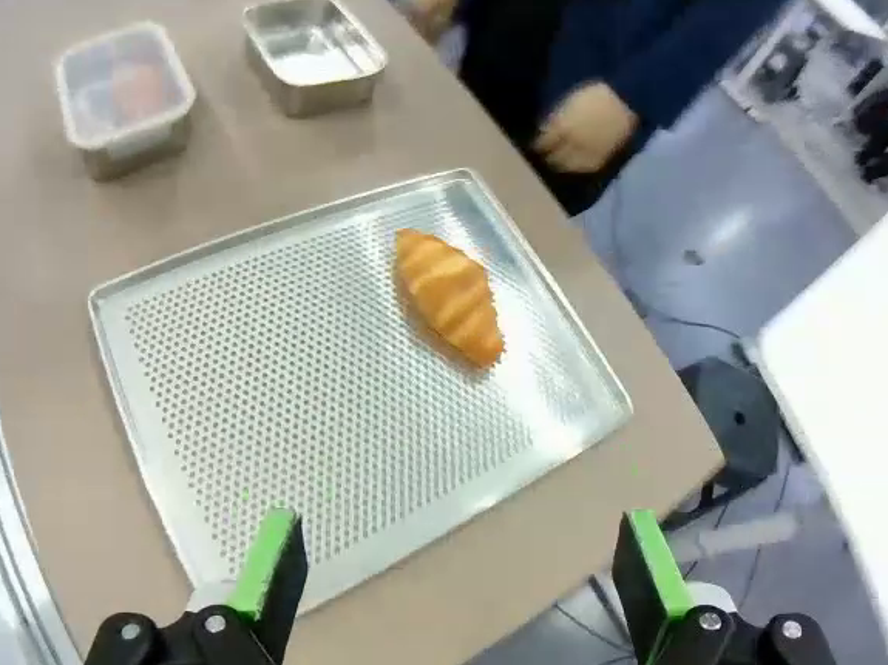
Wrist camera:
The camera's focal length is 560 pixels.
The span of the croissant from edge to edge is 6 cm.
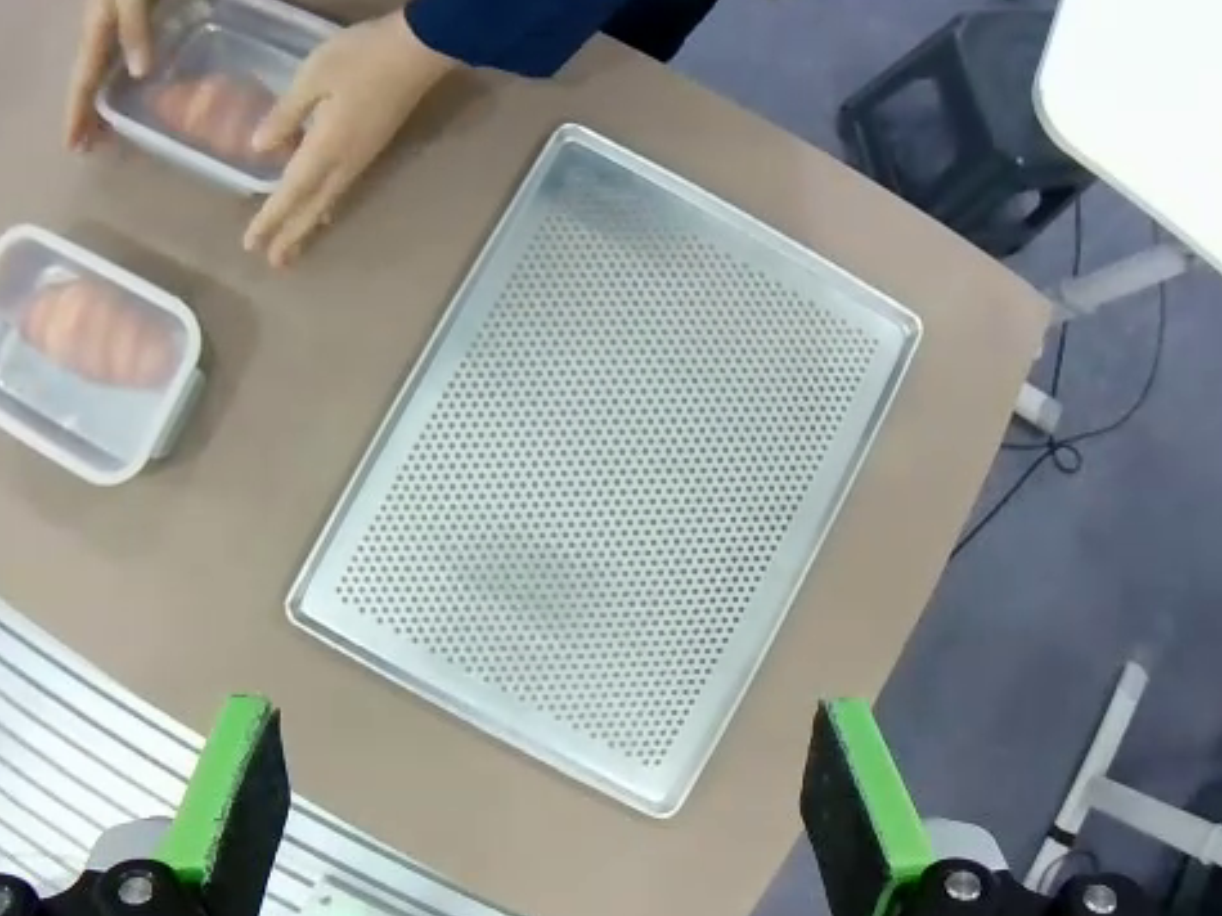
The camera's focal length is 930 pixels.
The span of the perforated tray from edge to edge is 31 cm.
